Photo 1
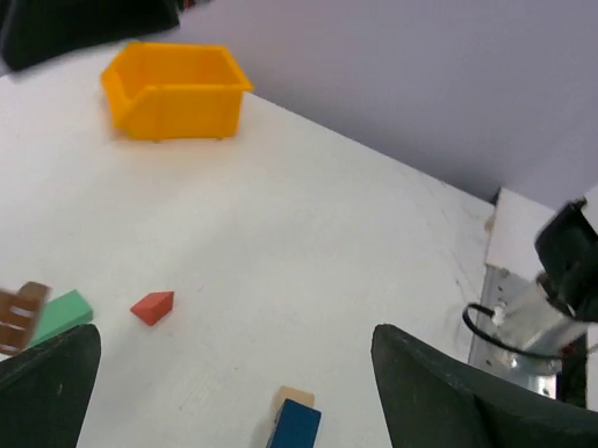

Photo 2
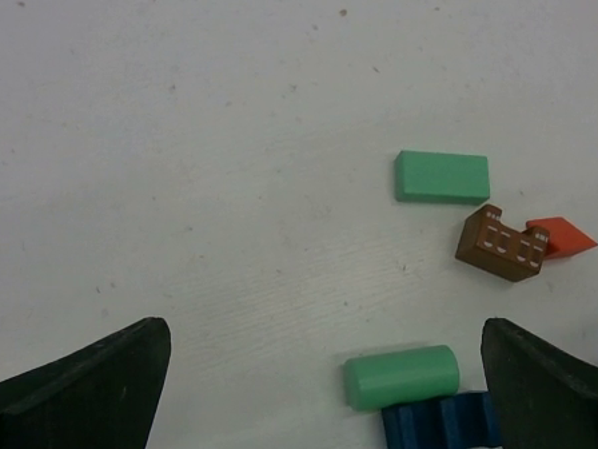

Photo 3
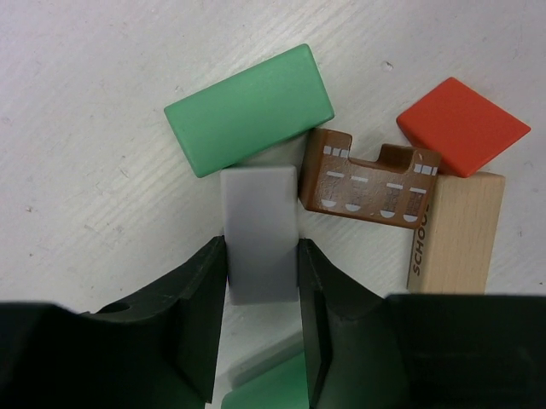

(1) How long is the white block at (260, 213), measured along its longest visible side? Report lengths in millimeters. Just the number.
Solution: 60
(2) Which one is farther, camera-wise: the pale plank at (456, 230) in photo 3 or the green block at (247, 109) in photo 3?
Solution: pale plank
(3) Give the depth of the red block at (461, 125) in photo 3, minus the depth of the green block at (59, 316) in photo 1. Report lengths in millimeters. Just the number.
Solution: -262
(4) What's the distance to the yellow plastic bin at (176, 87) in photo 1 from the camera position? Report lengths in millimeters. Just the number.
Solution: 555
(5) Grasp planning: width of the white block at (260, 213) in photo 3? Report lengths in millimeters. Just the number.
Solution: 30
